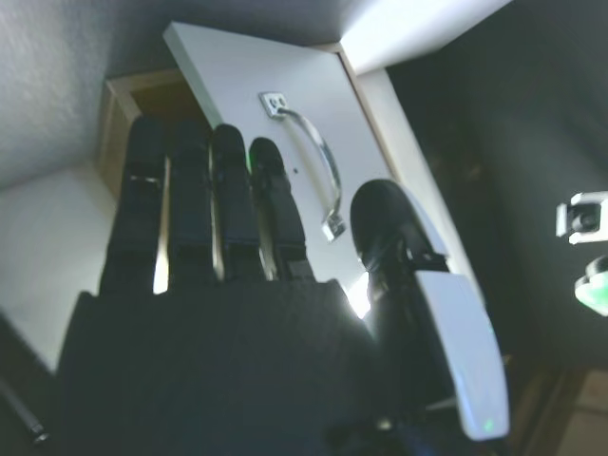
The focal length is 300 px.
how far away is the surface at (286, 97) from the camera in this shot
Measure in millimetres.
roughly 294 millimetres
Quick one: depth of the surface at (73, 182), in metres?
roughly 0.407 metres
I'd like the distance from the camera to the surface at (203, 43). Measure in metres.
roughly 0.220 metres
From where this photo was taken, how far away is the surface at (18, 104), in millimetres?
roughly 213 millimetres
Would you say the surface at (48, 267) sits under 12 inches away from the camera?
nope
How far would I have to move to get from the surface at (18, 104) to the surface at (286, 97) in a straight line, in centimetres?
roughly 21.7 centimetres
